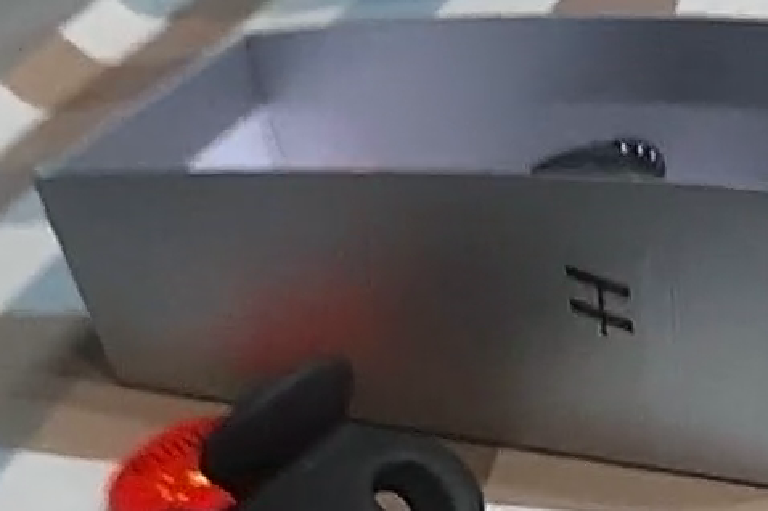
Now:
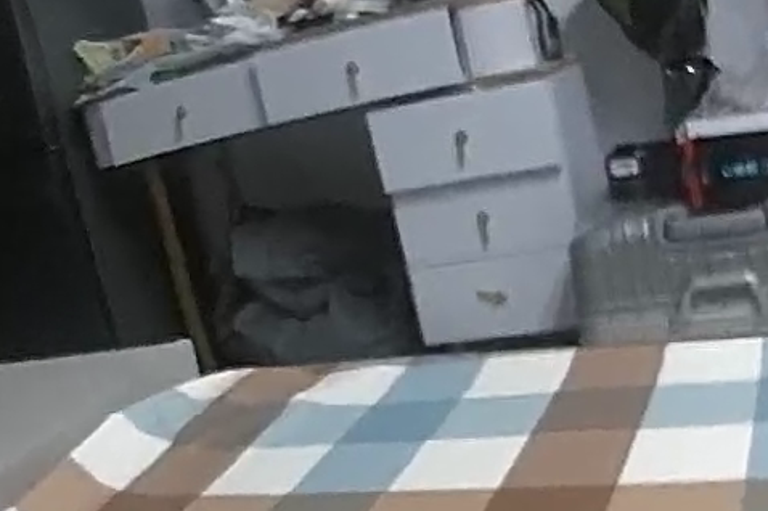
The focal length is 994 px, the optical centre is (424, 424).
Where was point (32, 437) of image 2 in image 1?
[15, 24]
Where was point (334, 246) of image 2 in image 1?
out of view
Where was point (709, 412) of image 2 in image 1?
out of view
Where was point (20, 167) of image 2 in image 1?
out of view
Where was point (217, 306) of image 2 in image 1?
out of view
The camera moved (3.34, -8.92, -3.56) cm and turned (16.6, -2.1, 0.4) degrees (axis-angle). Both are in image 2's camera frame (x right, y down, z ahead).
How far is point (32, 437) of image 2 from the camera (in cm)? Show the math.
Match in image 1: (15, 24)
Lens distortion: too large to triangulate
Estimated depth ≈ 61.9 cm
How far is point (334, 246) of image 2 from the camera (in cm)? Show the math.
Match in image 1: out of view, so can't triangulate
Estimated depth ≈ 210.0 cm
